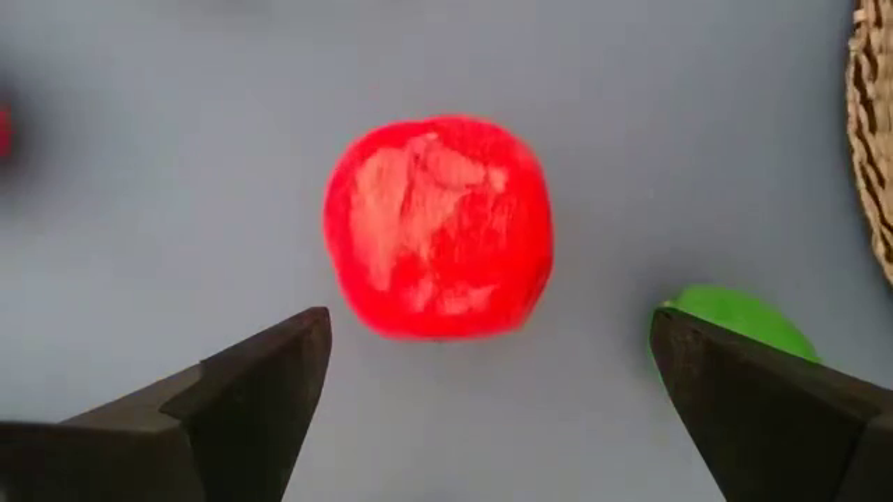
* **gripper aim correction toward the red apple at (440, 227):** Left 0.013m / up 0.020m.
* **the small green lime at (733, 314) left/right of gripper:** Right.
* **forward reach from fingertips to the small green lime at (733, 314):** 0.049m.
